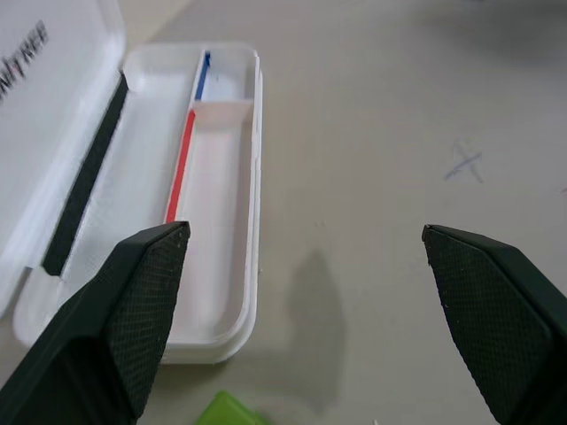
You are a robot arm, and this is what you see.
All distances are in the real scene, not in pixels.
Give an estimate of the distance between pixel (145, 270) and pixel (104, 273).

0.8 centimetres

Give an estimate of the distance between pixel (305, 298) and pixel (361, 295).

2.1 centimetres

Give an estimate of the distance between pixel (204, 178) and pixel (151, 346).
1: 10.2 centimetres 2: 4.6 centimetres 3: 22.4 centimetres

1

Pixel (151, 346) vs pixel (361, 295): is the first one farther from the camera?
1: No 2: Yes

1

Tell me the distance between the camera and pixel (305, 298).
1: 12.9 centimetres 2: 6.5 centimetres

1

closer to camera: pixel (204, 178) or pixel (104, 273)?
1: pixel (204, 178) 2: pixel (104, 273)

2

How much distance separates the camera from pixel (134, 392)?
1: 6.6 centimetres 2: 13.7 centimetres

1

